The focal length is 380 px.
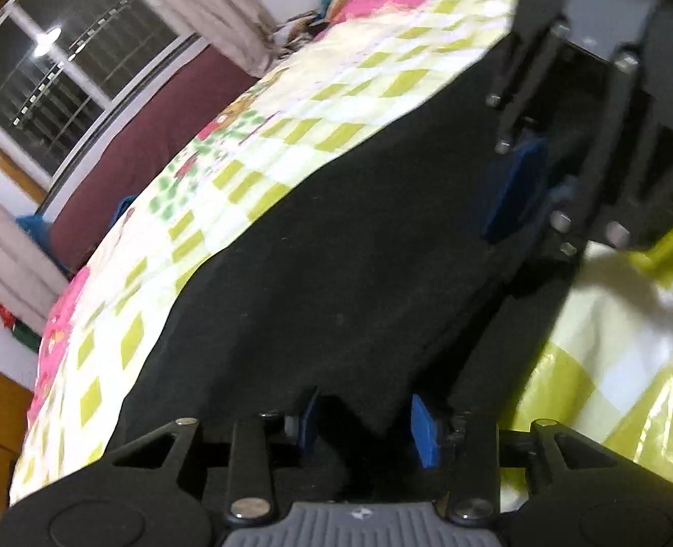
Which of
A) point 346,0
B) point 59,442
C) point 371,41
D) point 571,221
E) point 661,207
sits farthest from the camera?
point 346,0

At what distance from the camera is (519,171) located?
146 millimetres

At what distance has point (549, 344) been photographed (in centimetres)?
13.6

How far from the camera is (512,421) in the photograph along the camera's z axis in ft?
0.425

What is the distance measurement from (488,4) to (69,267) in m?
2.411

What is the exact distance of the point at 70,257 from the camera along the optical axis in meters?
1.919

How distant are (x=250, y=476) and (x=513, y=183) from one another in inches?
5.88

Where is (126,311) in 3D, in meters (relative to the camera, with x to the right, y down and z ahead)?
(-0.275, 0.044, 0.441)

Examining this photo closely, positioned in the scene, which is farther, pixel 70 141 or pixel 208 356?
pixel 70 141

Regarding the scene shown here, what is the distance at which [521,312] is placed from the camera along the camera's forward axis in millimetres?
144

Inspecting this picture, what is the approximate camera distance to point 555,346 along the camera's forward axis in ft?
0.441

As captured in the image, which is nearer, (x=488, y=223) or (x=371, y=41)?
(x=488, y=223)

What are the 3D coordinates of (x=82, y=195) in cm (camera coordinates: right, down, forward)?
(-152.4, -49.9, 188.2)

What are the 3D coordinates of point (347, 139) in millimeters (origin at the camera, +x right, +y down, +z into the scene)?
(11, -145, 392)

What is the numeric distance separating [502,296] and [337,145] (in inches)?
11.54

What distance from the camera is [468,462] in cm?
7.1

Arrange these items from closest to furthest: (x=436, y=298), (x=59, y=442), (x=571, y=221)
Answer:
(x=571, y=221), (x=436, y=298), (x=59, y=442)

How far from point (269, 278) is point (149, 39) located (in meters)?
2.551

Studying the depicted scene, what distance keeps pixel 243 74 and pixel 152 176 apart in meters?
0.784

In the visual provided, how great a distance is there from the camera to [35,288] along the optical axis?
5.849 ft

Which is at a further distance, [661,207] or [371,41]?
[371,41]

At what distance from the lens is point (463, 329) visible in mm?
148

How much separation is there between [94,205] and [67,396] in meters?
1.904
